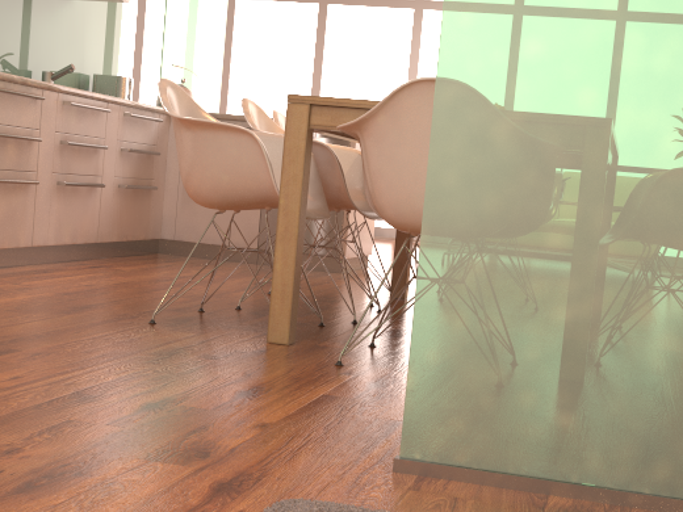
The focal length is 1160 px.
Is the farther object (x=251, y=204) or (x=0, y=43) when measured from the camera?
(x=0, y=43)

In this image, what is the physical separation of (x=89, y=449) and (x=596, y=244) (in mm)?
1019

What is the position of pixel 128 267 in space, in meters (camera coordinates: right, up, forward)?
(-1.12, -0.06, 6.11)

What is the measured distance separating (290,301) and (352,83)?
863 centimetres

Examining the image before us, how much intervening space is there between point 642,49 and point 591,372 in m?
0.59

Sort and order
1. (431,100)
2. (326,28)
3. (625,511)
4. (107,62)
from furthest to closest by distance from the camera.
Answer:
1. (326,28)
2. (107,62)
3. (431,100)
4. (625,511)

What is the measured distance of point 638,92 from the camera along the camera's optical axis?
2.09 m

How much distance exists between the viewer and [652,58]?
6.82 feet

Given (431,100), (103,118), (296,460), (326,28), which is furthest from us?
(326,28)

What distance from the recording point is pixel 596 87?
2106 millimetres

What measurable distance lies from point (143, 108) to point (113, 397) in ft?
14.2

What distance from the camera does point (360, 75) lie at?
12.1 metres

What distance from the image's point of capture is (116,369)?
3054 mm

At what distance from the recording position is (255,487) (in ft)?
6.62

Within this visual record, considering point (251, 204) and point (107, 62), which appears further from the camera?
point (107, 62)

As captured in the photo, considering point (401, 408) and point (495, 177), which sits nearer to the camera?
point (495, 177)

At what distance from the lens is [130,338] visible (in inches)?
143

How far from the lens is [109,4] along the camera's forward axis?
7.82 meters

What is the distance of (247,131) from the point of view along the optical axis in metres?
3.83

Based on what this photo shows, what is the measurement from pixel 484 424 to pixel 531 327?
8.1 inches

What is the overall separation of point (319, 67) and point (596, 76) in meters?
10.3

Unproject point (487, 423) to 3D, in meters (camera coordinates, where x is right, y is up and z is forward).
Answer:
(0.28, -0.32, 2.18)

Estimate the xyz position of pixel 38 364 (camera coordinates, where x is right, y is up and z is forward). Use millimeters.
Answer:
(-789, -283, 3027)
